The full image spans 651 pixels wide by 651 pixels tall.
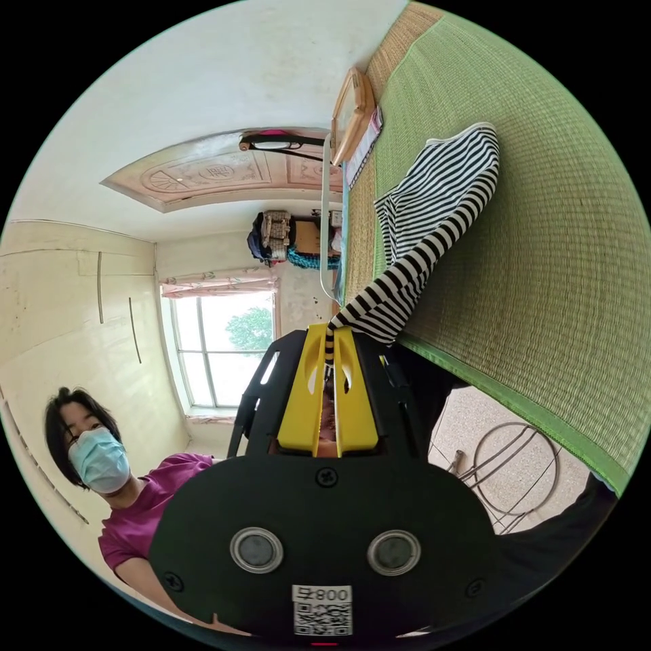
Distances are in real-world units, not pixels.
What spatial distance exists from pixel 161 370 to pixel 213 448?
2214 millimetres

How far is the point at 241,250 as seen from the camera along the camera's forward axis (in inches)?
109.74

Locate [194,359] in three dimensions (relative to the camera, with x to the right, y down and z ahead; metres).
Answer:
(-2.848, 0.642, 3.464)

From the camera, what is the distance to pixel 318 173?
1379mm

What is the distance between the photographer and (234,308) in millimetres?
3238

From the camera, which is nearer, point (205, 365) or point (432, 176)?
point (432, 176)

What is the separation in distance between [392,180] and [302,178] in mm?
1557

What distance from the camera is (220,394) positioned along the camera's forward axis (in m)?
3.758

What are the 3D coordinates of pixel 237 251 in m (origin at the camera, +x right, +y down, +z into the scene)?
(-1.490, -1.295, 2.780)

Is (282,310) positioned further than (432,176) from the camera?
Yes

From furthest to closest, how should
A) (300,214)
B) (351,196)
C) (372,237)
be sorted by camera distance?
(300,214) → (351,196) → (372,237)

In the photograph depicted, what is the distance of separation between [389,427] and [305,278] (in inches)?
125.88

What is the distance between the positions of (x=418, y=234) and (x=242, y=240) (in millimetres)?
3162

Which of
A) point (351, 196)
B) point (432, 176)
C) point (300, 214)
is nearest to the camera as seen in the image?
point (432, 176)

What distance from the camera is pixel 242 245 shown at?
9.070ft

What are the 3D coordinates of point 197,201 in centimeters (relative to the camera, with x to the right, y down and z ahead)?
(-147.1, -144.5, 155.0)

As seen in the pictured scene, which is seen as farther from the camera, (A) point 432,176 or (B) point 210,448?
(B) point 210,448

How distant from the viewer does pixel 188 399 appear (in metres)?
3.634

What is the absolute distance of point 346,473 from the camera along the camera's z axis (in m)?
0.045

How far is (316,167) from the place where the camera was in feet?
4.136

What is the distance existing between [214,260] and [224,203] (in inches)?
53.53

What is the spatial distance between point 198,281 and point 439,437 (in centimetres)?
372.3

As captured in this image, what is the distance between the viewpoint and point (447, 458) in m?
0.783
